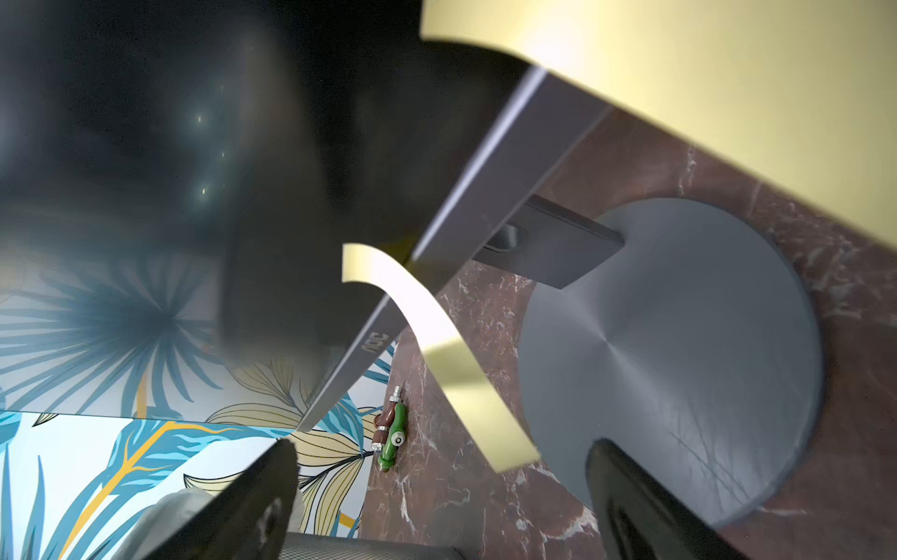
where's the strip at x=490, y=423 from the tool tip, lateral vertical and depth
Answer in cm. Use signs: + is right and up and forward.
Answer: [+1, +2, +0]
